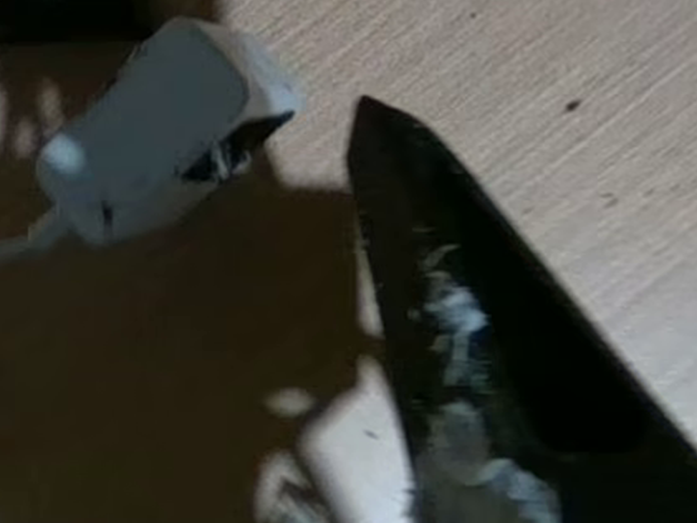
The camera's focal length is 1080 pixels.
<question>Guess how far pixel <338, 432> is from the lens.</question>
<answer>31.6 centimetres</answer>
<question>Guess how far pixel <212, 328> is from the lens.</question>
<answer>32.1 centimetres</answer>
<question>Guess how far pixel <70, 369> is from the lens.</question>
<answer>32.0 centimetres</answer>
